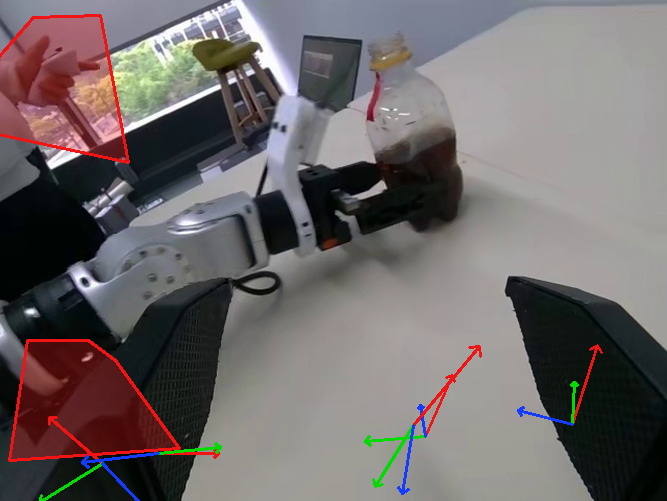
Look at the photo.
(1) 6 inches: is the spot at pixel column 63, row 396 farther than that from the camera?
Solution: Yep
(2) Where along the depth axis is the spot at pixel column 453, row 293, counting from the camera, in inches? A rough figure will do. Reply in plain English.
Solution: The spot at pixel column 453, row 293 has a depth from the camera of 12 inches.
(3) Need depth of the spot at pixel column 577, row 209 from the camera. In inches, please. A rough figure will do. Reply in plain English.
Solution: The picture puts the spot at pixel column 577, row 209 at a depth of 12 inches.
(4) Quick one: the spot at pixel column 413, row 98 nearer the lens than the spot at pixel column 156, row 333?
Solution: Nope
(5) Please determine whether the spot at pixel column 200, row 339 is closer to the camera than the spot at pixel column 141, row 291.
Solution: Yep
